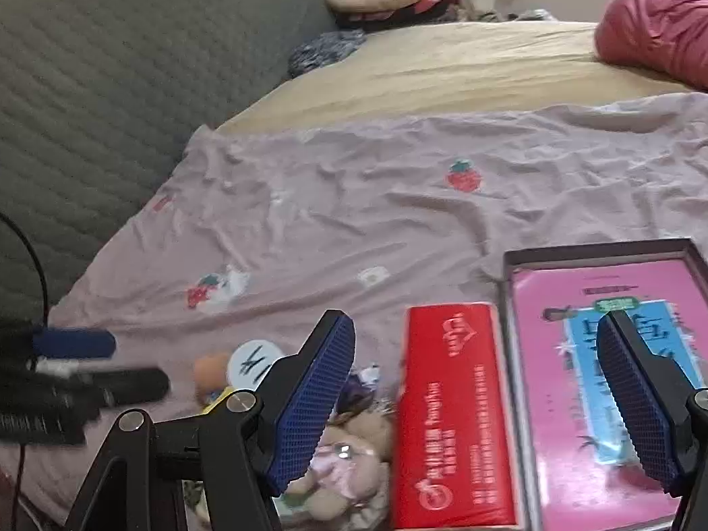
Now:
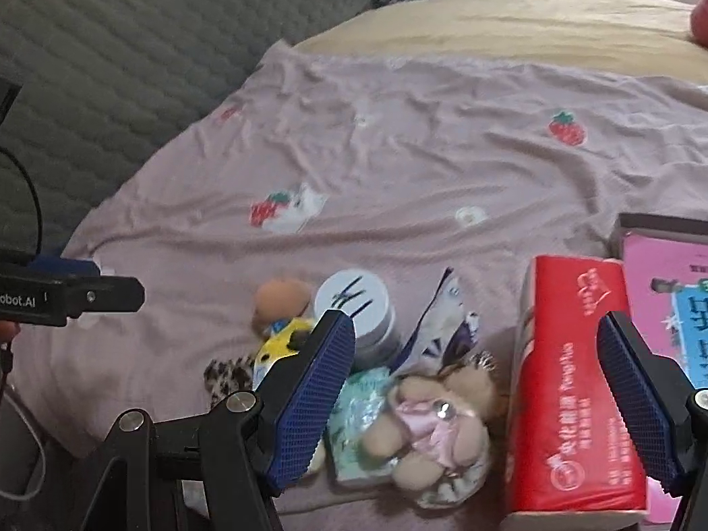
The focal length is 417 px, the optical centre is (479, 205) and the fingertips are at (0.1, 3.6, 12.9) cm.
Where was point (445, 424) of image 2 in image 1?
[346, 463]
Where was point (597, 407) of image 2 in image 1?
[461, 436]
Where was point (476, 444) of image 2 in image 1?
[373, 477]
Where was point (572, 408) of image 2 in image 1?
[438, 439]
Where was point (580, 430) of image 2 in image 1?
[446, 457]
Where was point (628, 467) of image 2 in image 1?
[492, 487]
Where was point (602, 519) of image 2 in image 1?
out of view
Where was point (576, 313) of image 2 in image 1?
[441, 355]
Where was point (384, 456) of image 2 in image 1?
[301, 494]
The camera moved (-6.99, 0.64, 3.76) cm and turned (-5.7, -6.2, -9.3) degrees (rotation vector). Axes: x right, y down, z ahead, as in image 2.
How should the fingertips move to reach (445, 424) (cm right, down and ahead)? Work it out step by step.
Match in image 1: (346, 463)
Lens distortion: too large to triangulate
Depth ≈ 22.3 cm
Right of the camera ≈ -2.1 cm
Down from the camera ≈ 13.0 cm
Offset = (right, down, depth) − fingertips = (-2.1, 13.0, 22.3) − (0.1, 3.6, 12.9) = (-2.2, 9.4, 9.4) cm
Between the fingers? no
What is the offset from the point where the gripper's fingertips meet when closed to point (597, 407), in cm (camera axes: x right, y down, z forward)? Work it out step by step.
Match in image 1: (461, 436)
Lens distortion: too large to triangulate
Depth ≈ 19.9 cm
Right of the camera ≈ 6.3 cm
Down from the camera ≈ 10.8 cm
Offset = (right, down, depth) − fingertips = (6.3, 10.8, 19.9) − (0.1, 3.6, 12.9) = (6.2, 7.2, 7.0) cm
Between the fingers? no
